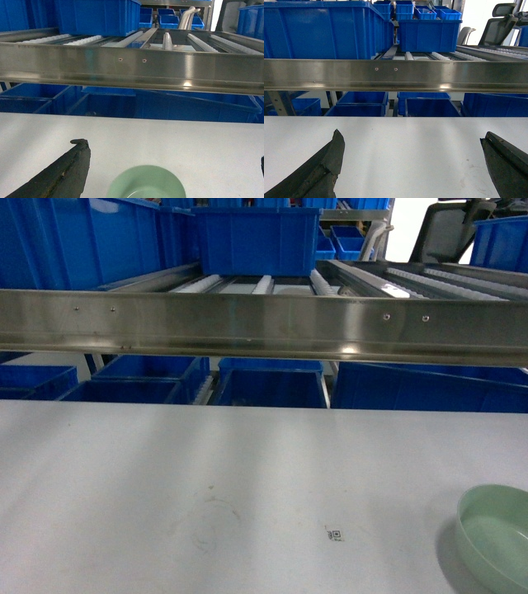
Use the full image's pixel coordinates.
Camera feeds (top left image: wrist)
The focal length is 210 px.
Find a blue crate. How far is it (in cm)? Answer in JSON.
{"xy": [95, 16], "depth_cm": 92.4}
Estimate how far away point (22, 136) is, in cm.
47.9
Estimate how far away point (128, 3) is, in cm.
92.8
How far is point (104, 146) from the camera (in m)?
0.459
